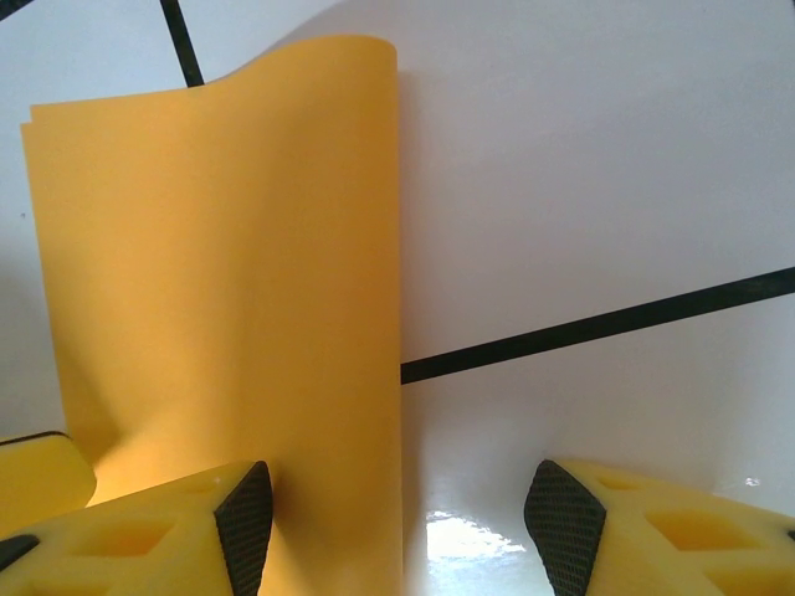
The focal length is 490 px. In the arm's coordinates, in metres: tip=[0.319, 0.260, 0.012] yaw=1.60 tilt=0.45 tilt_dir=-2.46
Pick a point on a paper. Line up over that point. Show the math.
Paper: pixel (216, 217)
Where the gripper would land: (407, 484)
Offset right in the image ≈ -0.040 m
Offset up in the image ≈ 0.051 m
Image right, in the arm's axes = (cos(yaw), sin(yaw)) = (cos(1.60), sin(1.60)) = (-0.029, 1.000)
Image up, in the arm's axes = (-sin(yaw), cos(yaw)) = (-1.000, -0.029)
Move = offset right * image right + offset up * image up = -0.040 * (-0.029, 1.000) + 0.051 * (-1.000, -0.029) = (-0.050, -0.041) m
New position = tip + move = (0.319, 0.260) + (-0.050, -0.041) = (0.269, 0.219) m
Distance to move = sqrt((-0.050)^2 + (-0.041)^2) = 0.065 m
Lined up before moving (within 0.02 m)? 0.065 >= 0.02, so no
